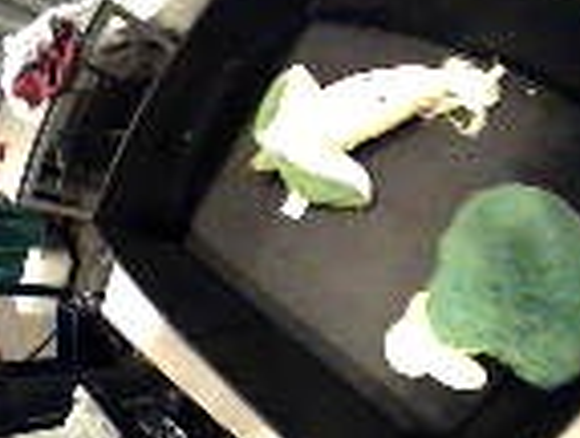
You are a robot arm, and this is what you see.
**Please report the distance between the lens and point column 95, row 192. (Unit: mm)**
1853 mm

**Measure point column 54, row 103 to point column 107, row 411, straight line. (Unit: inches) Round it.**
49 in

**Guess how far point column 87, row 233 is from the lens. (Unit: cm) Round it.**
179 cm

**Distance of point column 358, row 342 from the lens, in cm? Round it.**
27 cm

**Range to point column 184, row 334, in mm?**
200 mm

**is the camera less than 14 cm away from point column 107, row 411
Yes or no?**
no

